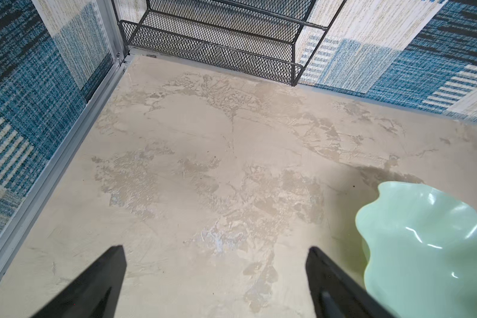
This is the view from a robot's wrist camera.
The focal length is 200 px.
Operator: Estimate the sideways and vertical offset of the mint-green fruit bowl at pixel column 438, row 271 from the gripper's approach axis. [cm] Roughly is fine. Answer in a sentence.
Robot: The gripper should go 34 cm to the right and 21 cm down.
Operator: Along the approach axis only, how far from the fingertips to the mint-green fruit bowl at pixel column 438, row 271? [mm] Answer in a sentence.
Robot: Projected onto the approach axis, the distance from the fingertips to the mint-green fruit bowl at pixel column 438, row 271 comes to 123 mm.
